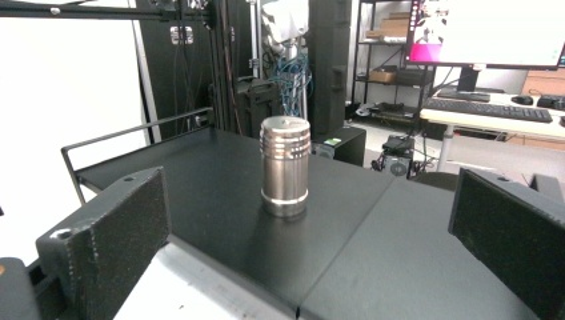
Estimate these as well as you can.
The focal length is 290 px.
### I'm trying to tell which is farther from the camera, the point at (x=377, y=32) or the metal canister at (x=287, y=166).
The point at (x=377, y=32)

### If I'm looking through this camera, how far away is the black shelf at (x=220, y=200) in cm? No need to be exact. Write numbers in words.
Twenty-eight centimetres

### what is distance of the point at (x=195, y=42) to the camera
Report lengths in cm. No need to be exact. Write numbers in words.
One hundred eighty-nine centimetres

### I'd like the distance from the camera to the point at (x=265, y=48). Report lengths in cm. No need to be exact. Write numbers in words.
Two hundred fifty-four centimetres

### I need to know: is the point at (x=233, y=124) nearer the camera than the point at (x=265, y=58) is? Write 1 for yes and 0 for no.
1

